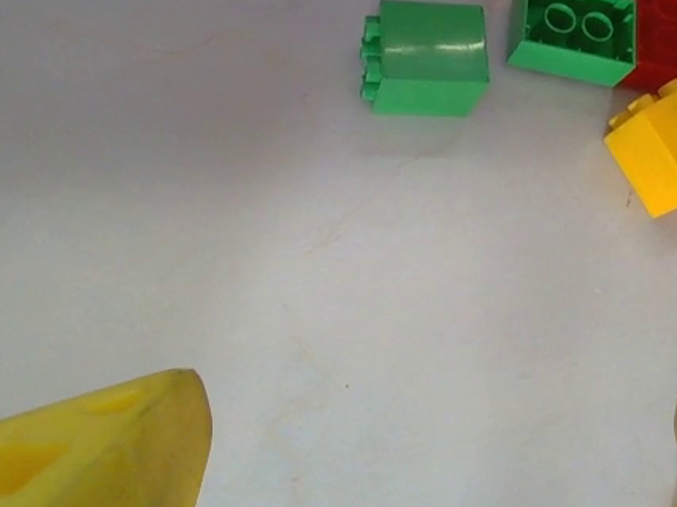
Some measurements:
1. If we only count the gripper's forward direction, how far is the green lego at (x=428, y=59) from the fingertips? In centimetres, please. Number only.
14.3
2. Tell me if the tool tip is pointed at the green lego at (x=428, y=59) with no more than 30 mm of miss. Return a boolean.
true
